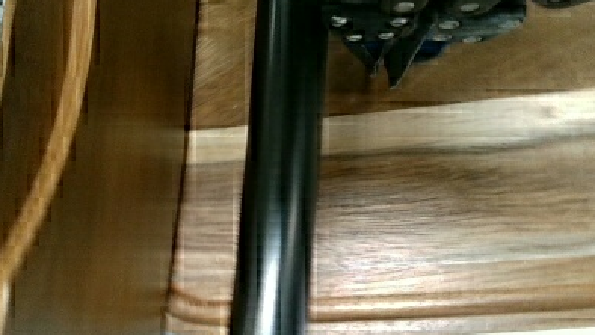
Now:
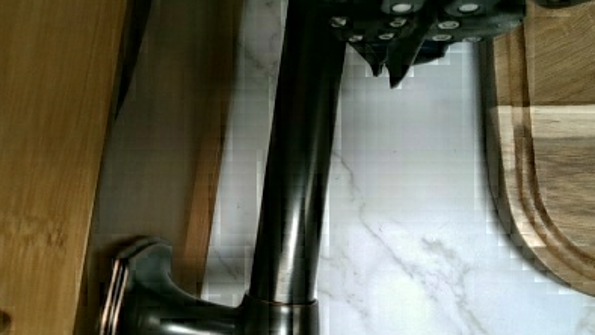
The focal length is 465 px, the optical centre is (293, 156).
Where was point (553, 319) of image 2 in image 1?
out of view
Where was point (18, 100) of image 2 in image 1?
out of view
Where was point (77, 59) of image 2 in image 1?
out of view
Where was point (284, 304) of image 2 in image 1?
out of view
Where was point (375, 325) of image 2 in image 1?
out of view
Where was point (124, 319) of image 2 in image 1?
out of view
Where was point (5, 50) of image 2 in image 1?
out of view
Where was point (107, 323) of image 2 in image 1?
out of view
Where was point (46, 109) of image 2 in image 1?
out of view
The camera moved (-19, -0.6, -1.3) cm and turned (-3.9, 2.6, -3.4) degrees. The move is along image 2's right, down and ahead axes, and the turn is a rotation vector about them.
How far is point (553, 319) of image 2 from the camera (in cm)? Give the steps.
Match in image 1: out of view, so can't triangulate
Depth by eye ≈ 21.6 cm
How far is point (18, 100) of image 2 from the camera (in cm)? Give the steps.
Match in image 1: out of view, so can't triangulate
Depth by eye ≈ 10.5 cm
